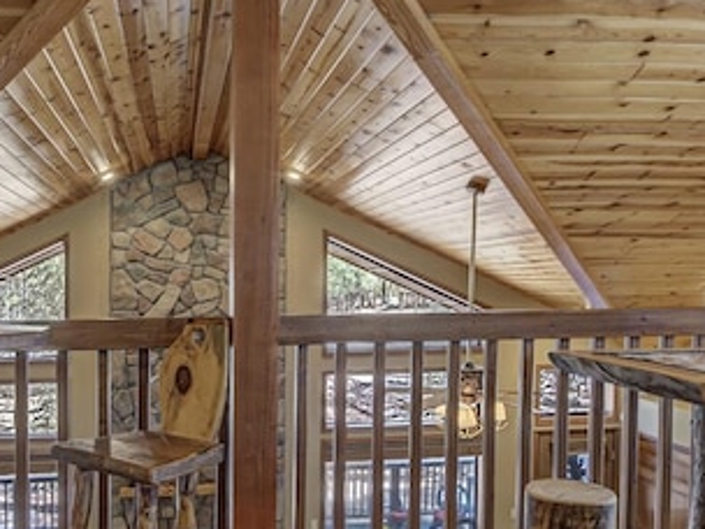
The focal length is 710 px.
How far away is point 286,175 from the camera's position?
20.8ft

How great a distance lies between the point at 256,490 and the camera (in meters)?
2.12

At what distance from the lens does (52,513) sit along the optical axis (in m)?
6.84

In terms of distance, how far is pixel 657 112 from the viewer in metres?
3.87

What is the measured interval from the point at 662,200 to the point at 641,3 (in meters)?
1.80

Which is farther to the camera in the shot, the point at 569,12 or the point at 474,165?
the point at 474,165

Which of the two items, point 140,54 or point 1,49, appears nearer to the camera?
point 1,49

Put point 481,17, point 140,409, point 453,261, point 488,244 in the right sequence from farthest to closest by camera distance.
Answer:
point 453,261 → point 488,244 → point 481,17 → point 140,409

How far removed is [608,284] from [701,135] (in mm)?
1615

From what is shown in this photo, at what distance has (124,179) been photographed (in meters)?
6.11

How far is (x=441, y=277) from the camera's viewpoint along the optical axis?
23.4 ft

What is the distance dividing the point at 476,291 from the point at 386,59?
159 inches

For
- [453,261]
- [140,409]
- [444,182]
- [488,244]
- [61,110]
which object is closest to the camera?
[140,409]

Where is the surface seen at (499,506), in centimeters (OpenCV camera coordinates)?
(144, 249, 759)

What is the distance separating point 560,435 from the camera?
2.88 m

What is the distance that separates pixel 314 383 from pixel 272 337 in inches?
177

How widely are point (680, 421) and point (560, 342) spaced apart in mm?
4485

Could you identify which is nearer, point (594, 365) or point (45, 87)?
point (594, 365)

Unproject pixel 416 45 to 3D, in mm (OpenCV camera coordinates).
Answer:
(246, -931, 3159)

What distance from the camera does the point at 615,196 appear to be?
4.56 metres

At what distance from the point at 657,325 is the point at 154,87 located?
3.01 meters

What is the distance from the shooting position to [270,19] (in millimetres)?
2133

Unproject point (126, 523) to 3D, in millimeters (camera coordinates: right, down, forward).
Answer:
(-1939, 2218, 5781)
